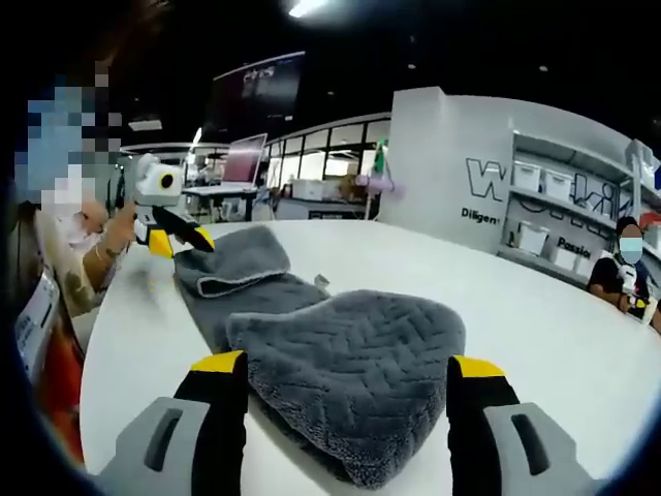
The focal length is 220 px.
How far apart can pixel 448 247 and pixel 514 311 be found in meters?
0.552

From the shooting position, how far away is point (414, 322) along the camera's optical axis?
18.1 cm

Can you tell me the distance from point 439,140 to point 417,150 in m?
0.333

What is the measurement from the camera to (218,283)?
0.835ft

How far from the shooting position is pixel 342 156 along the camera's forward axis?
4.275m

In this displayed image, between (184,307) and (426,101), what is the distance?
127.39 inches

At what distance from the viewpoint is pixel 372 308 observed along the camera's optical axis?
212mm

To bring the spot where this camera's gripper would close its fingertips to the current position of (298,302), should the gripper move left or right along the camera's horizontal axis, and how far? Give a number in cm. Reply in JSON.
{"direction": "left", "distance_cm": 6.3}

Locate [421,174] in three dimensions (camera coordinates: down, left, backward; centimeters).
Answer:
(-107.8, -102.0, -254.9)

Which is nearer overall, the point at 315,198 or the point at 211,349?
the point at 211,349

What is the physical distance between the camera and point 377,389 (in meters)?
0.117

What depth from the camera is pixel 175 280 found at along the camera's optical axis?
0.890ft

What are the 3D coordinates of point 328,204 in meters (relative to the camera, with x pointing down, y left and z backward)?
(-0.628, 0.161, -2.509)

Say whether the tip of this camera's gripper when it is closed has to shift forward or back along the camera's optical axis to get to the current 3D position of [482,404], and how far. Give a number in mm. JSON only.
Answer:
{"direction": "back", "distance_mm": 71}

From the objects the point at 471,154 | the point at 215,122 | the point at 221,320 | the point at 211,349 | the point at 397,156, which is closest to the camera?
the point at 211,349

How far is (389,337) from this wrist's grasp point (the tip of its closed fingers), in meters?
0.054

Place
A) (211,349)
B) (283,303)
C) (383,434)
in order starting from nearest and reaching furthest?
(383,434), (211,349), (283,303)

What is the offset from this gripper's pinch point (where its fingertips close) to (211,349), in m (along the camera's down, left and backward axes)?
(0.031, 0.135, -0.038)

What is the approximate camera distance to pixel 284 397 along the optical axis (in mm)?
107

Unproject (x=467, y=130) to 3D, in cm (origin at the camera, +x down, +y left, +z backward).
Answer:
(-158.4, -155.3, -206.5)

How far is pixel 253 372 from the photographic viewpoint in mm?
121

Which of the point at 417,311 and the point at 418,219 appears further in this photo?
the point at 418,219

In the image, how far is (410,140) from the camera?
252.4cm

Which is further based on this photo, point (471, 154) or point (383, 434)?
point (471, 154)

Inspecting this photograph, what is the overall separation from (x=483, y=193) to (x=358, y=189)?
5.509ft

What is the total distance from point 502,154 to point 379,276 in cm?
262.0

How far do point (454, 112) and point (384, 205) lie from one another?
1.673m
